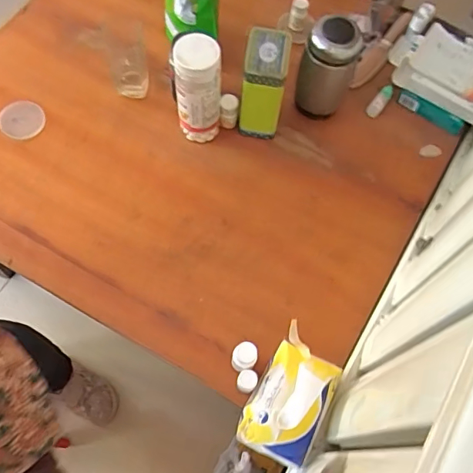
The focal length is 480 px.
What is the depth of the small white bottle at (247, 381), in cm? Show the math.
Opposite edges: (247, 369), (247, 394)
Actual size ~ 3.5 cm
Apparent size = 394 - 369 = 25 px
Depth = focal length * actual size / apparent size = 480 * 3.5 / 25 = 67.2 cm
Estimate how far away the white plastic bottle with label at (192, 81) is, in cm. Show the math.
Opposite edges: (195, 33), (195, 142)
Actual size ~ 16.8 cm
Apparent size = 142 - 33 = 109 px
Depth = focal length * actual size / apparent size = 480 * 16.8 / 109 = 74.0 cm
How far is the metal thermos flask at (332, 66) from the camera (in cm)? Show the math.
Opposite edges: (344, 16), (310, 117)
Actual size ~ 17.2 cm
Apparent size = sqrt((344 - 310)**2 + (117 - 16)**2) = 107 px
Depth = focal length * actual size / apparent size = 480 * 17.2 / 107 = 77.2 cm
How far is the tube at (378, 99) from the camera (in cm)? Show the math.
Opposite edges: (391, 85), (368, 117)
Actual size ~ 6.8 cm
Apparent size = sqrt((391 - 368)**2 + (117 - 85)**2) = 39 px
Depth = focal length * actual size / apparent size = 480 * 6.8 / 39 = 83.7 cm
